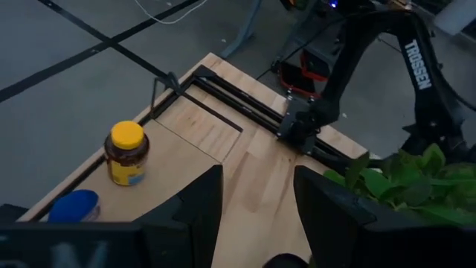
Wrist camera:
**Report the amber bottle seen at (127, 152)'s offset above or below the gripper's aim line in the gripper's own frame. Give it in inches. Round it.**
Move the gripper 4in down.

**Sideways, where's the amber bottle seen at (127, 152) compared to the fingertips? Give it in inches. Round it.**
8in left.

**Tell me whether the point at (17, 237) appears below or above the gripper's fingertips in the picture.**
In the picture, the point at (17, 237) is below the gripper's fingertips.

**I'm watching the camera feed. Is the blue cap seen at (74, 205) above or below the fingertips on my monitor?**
In the image, the blue cap seen at (74, 205) is below the fingertips.

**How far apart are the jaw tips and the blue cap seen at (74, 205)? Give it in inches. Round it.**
The gap is 14in.

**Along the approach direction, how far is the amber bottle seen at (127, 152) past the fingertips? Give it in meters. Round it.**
It's 0.26m.

